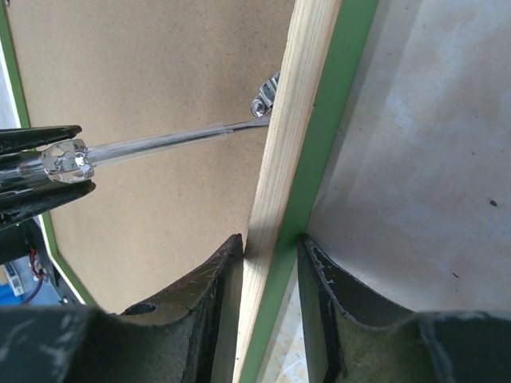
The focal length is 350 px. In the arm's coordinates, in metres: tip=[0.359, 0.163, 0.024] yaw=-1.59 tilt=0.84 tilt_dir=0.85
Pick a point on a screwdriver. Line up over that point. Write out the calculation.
Screwdriver: at (20, 171)
Going straight down, the gripper lands at: (271, 241)
Offset right in the image ≈ -0.033 m
Offset up in the image ≈ 0.042 m
Image right, in the arm's axes = (cos(yaw), sin(yaw)) = (cos(-1.59), sin(-1.59)) = (-0.019, -1.000)
Image up, in the arm's axes = (-sin(yaw), cos(yaw)) = (1.000, -0.019)
Move = offset right * image right + offset up * image up = -0.033 * (-0.019, -1.000) + 0.042 * (1.000, -0.019) = (0.043, 0.032) m
New position = tip + move = (0.359, 0.163) + (0.043, 0.032) = (0.402, 0.195) m
Distance to move = sqrt(0.043^2 + 0.032^2) = 0.054 m
Lined up to begin with (within 0.02 m)? 0.054 >= 0.02, so no
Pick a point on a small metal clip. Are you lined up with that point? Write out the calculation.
Small metal clip: at (262, 103)
Going straight down, the gripper lands at: (271, 241)
Offset right in the image ≈ -0.004 m
Offset up in the image ≈ 0.058 m
Image right, in the arm's axes = (cos(yaw), sin(yaw)) = (cos(-1.59), sin(-1.59)) = (-0.019, -1.000)
Image up, in the arm's axes = (-sin(yaw), cos(yaw)) = (1.000, -0.019)
Move = offset right * image right + offset up * image up = -0.004 * (-0.019, -1.000) + 0.058 * (1.000, -0.019) = (0.058, 0.003) m
New position = tip + move = (0.359, 0.163) + (0.058, 0.003) = (0.417, 0.166) m
Distance to move = sqrt(0.058^2 + 0.003^2) = 0.058 m
Lined up (within 0.02 m)? 0.058 >= 0.02, so no
